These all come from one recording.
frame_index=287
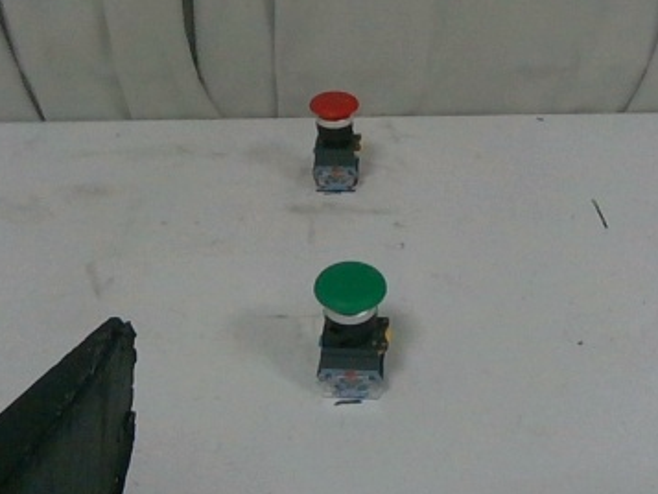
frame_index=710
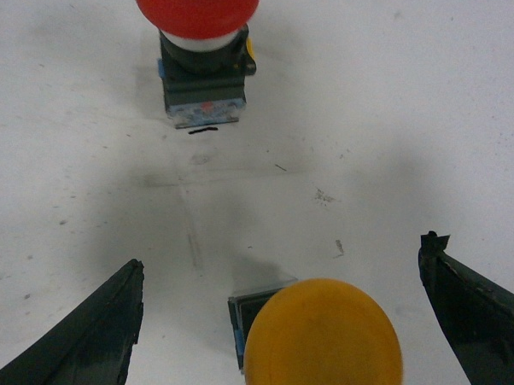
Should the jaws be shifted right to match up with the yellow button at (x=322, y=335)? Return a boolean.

True

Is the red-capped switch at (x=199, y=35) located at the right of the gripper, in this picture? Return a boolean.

False

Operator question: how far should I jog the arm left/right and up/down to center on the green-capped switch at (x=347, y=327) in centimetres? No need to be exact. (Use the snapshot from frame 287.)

Left: 1 centimeter and down: 20 centimeters.

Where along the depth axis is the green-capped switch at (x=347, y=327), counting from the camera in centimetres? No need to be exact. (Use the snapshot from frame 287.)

Approx. 39 centimeters.

